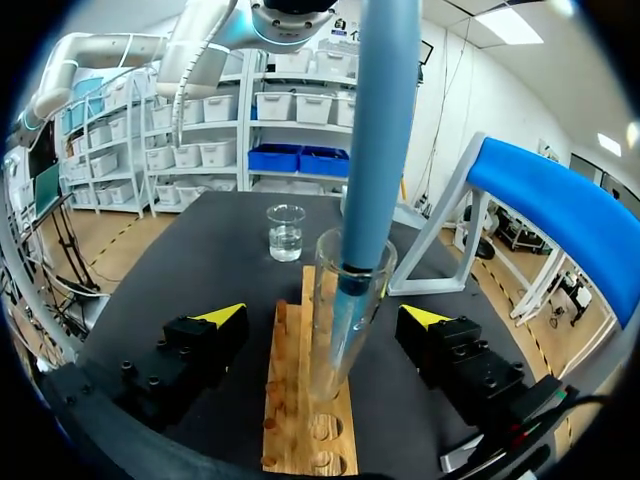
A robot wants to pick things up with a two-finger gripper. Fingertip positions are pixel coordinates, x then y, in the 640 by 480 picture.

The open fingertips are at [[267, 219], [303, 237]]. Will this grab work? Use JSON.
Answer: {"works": true}

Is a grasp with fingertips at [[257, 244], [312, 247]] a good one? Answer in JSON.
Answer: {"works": false, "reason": "misses"}

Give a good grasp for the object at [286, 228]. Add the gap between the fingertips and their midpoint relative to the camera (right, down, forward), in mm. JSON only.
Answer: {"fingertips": [[261, 227], [310, 228]], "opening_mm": 85, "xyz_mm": [-66, -9, 359]}

